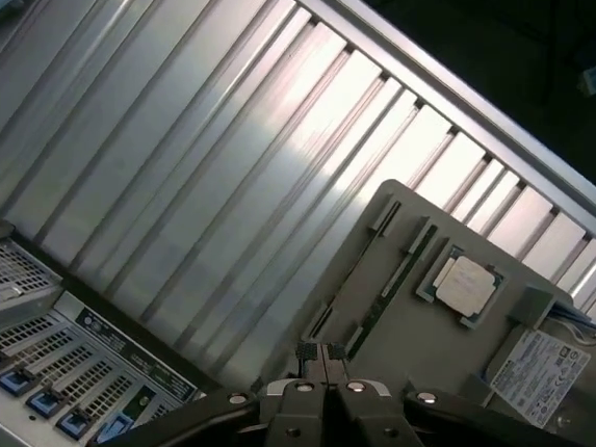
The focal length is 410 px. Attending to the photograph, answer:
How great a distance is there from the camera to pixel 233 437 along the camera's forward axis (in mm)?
94

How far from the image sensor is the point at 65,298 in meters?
0.348

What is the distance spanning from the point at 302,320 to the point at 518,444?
11.39 inches

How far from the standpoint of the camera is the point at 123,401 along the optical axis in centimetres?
30.1

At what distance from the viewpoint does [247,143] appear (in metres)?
0.365

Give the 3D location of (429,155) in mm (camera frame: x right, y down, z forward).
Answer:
(118, -61, 369)

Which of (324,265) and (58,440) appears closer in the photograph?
(58,440)

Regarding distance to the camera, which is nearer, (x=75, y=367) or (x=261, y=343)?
(x=75, y=367)

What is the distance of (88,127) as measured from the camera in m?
0.362

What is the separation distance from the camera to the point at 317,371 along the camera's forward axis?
0.423ft

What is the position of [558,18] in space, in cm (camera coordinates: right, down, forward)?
(67.4, -53.2, 105.7)

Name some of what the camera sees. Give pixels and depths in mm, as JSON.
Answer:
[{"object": "tray", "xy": [405, 340], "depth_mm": 363}, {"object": "square silver CPU", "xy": [466, 286], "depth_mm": 351}, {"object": "hard drive", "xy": [539, 366], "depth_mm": 305}]

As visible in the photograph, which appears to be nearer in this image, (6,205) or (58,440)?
(58,440)

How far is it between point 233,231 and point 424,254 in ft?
0.544

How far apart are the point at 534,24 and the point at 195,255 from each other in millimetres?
1224

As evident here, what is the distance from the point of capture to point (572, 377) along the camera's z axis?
10.73 inches

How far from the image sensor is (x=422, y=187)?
369 millimetres

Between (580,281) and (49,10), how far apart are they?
0.538 m
